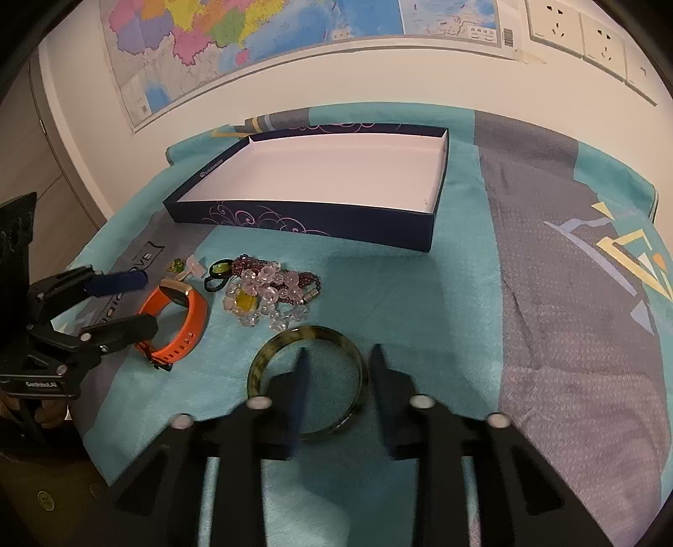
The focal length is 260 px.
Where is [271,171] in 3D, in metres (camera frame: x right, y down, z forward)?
(-0.083, -0.150, 0.290)

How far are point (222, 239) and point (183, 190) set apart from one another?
0.132 meters

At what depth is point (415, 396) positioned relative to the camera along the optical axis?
7.8 cm

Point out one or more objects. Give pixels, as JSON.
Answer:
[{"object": "big colourful paper map", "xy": [261, 38]}]

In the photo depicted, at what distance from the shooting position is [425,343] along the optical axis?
0.128m

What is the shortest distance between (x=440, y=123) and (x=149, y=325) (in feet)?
1.304

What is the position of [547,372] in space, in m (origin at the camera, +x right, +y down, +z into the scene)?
(0.112, 0.043, 0.099)

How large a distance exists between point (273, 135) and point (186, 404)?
36.2 centimetres

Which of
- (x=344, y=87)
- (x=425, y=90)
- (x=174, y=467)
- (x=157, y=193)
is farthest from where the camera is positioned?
(x=157, y=193)

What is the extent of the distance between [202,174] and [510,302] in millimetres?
368

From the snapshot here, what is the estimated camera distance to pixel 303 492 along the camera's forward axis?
91mm

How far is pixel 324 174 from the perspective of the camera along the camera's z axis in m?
0.257

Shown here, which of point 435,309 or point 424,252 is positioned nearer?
point 435,309

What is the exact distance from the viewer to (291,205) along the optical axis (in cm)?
17.8

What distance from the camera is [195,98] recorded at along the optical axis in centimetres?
37.8

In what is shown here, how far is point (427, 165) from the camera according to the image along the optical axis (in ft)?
0.790

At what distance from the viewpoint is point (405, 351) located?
12.7 cm

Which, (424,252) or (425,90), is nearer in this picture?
(424,252)
